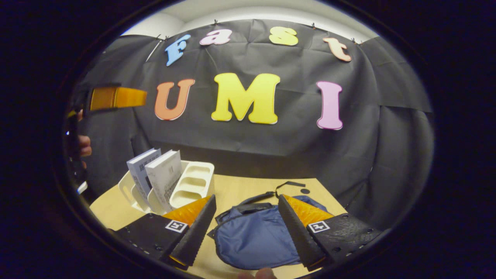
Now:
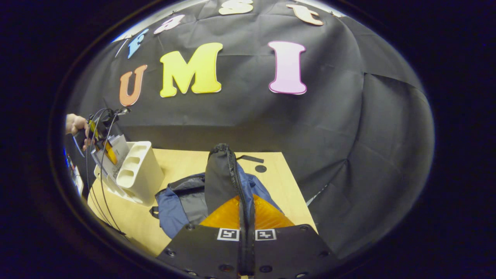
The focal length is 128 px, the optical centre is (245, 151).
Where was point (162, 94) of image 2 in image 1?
[213, 117]
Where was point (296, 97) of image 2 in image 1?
[334, 131]
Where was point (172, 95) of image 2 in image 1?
[226, 119]
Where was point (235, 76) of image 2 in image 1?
[290, 111]
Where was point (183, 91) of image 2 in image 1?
[239, 118]
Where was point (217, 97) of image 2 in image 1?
[271, 128]
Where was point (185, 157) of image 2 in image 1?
[232, 182]
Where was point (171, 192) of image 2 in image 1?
[238, 214]
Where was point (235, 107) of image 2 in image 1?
[288, 139]
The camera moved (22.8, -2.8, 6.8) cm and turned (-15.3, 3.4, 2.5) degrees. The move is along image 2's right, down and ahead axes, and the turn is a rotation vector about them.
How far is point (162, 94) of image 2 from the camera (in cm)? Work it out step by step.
In image 1: (213, 117)
Lens distortion: too large to triangulate
Depth by eye ~ 52.2 cm
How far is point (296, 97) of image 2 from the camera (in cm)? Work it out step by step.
In image 1: (334, 131)
Lens distortion: too large to triangulate
Depth by eye ~ 48.4 cm
